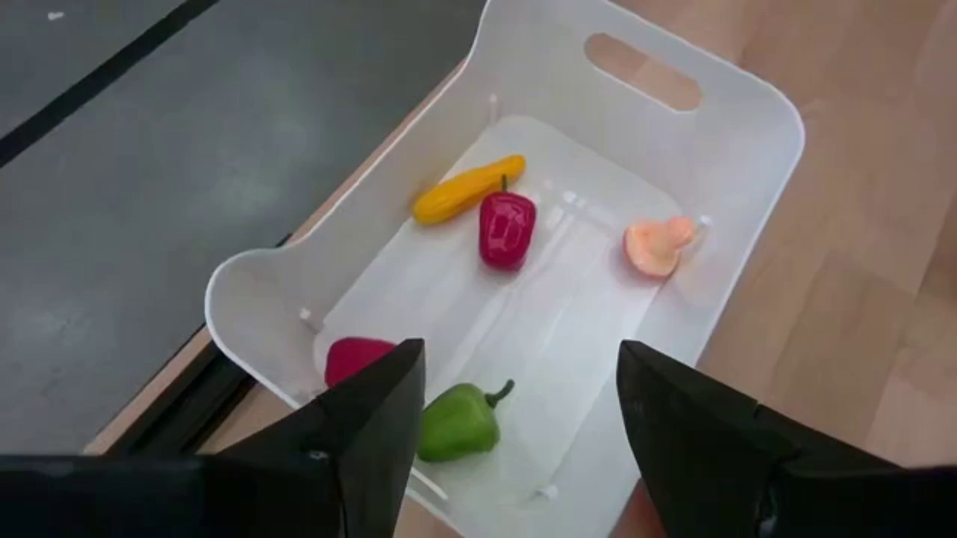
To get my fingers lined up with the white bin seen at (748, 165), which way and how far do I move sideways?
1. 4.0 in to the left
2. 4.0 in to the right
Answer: 2
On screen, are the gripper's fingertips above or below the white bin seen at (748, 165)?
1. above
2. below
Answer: 2
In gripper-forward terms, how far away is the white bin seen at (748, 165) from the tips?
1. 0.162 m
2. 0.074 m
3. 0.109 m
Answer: 3
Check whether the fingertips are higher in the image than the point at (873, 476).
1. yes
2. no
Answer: 1
